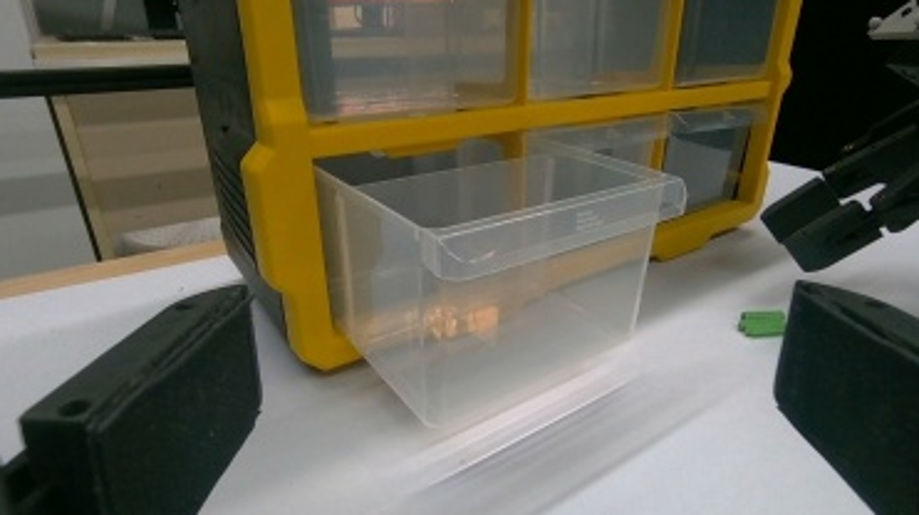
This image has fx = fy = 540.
Input: Measuring x from the photo's centre, increasing to the left, is the connector's horizontal error positive or negative?
Output: Negative.
Input: Tapping the connector on its right edge sends it which way, toward the centre or away from the centre of the image?
Output: Toward the centre.
